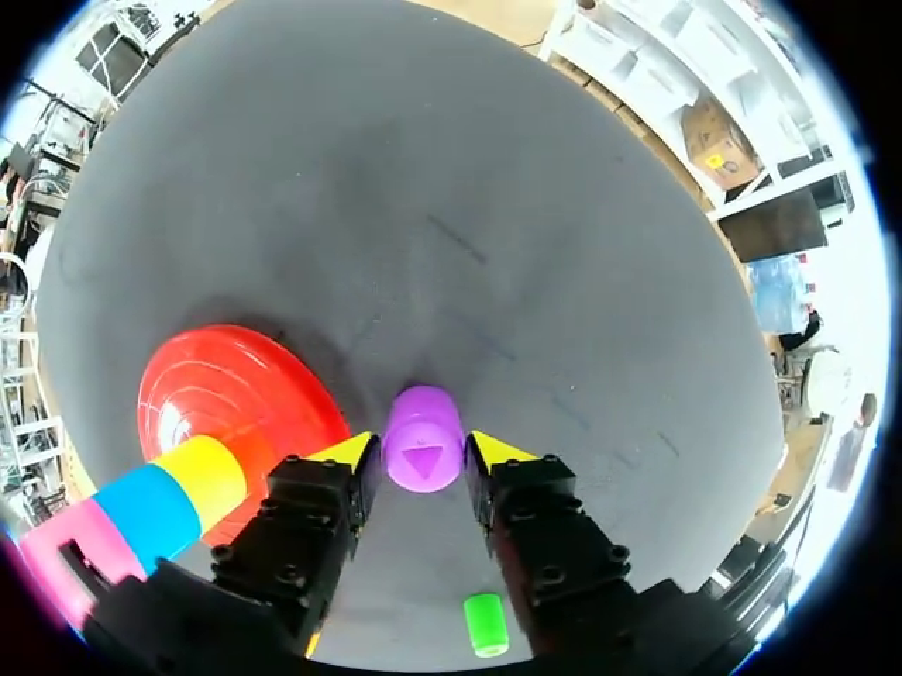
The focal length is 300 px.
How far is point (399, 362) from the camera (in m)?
0.157
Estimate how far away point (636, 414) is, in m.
0.163
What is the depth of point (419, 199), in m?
0.157
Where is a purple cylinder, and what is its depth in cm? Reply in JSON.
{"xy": [424, 441], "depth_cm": 9.6}
